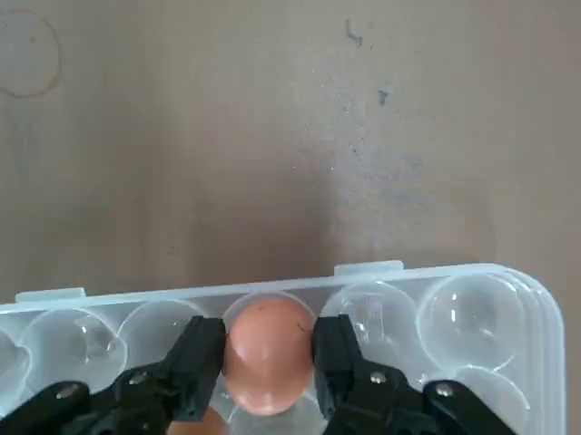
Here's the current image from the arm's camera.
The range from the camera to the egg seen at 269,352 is 12.0 centimetres.
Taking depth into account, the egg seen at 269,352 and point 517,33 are 19.5 centimetres apart.
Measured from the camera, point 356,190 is 18.6 centimetres away.
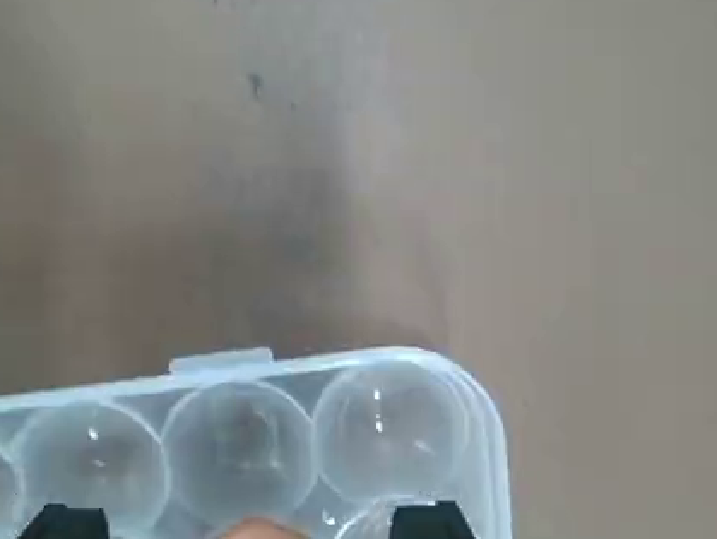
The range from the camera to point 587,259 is 23.6 centimetres.
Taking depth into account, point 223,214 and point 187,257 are 1.9 centimetres apart.
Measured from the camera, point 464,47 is 22.3 centimetres away.
